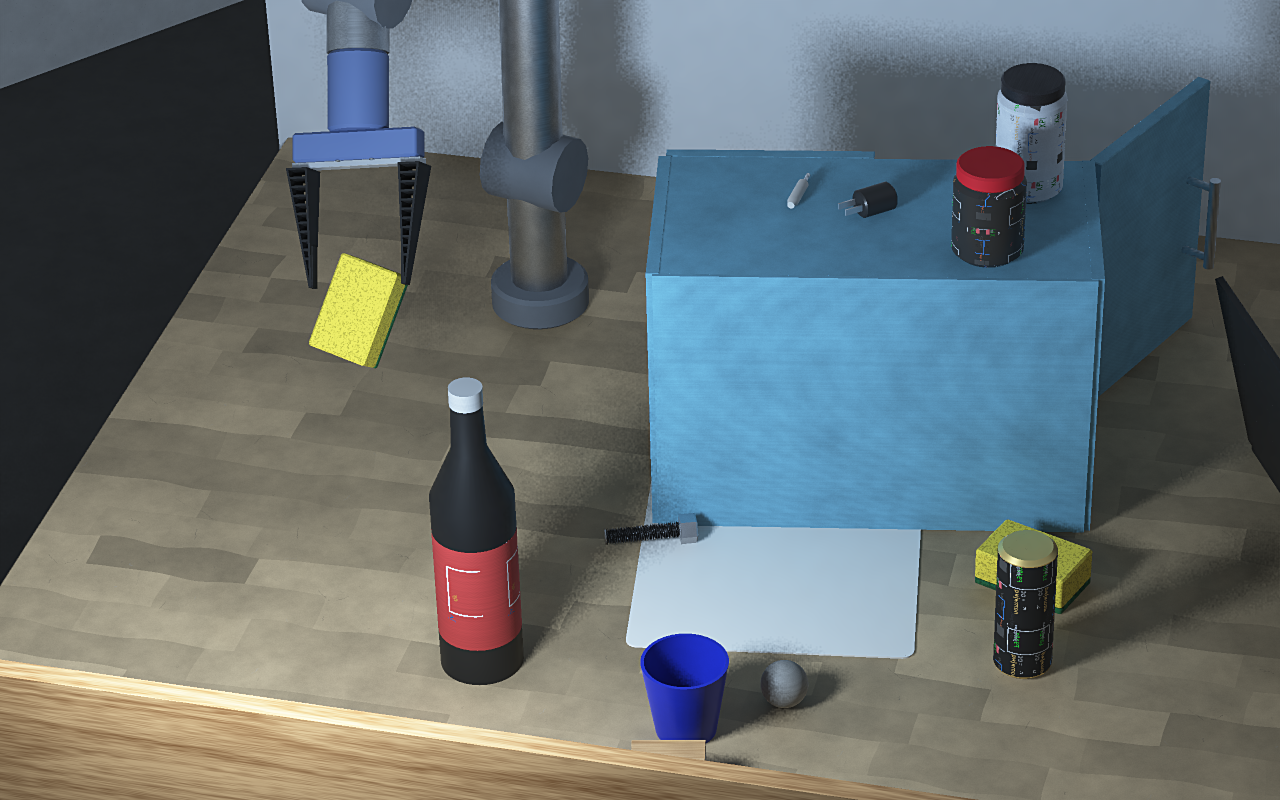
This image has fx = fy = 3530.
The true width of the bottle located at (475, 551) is 0.07m.
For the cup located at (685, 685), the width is 0.07m.
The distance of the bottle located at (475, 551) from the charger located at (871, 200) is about 0.51m.
